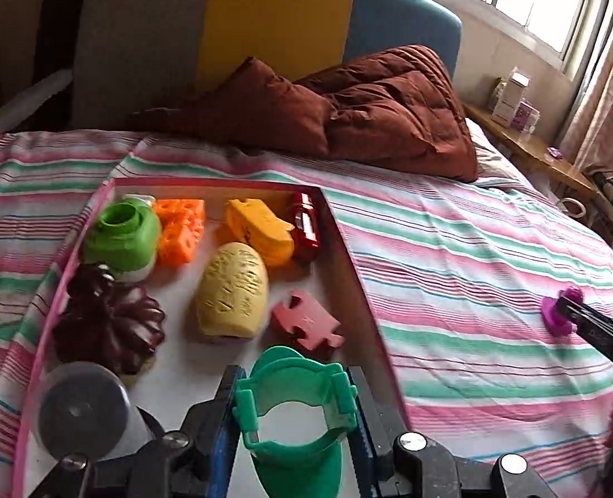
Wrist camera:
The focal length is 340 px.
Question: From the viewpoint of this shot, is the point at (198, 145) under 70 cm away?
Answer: Yes.

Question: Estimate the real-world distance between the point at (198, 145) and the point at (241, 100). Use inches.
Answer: Looks like 3.0 in.

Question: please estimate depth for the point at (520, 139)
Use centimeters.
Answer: Looks like 100.8 cm.

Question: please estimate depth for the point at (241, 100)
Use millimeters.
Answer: Close to 365 mm.

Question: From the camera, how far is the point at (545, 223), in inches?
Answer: Estimated at 20.5 in.

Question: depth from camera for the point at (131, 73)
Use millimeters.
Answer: 763 mm, roughly.

